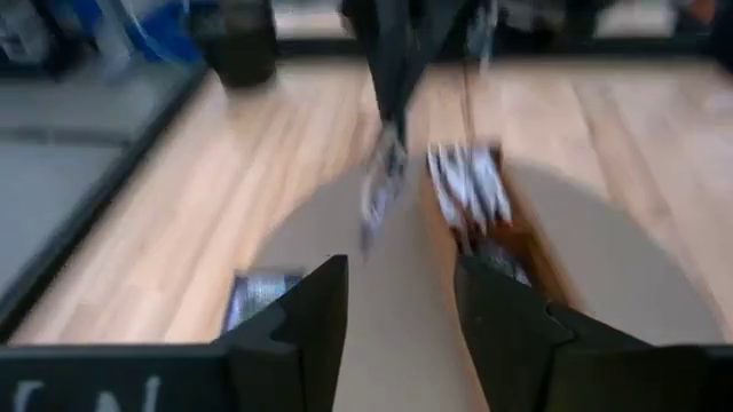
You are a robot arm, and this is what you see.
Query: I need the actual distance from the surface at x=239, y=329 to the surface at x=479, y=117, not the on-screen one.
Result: around 45 centimetres
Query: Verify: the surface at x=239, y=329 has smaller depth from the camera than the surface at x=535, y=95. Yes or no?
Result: yes
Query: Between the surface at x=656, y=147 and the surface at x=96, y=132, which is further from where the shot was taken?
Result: the surface at x=96, y=132
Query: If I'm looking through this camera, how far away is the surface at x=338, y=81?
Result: around 53 centimetres
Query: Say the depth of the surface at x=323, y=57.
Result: around 57 centimetres
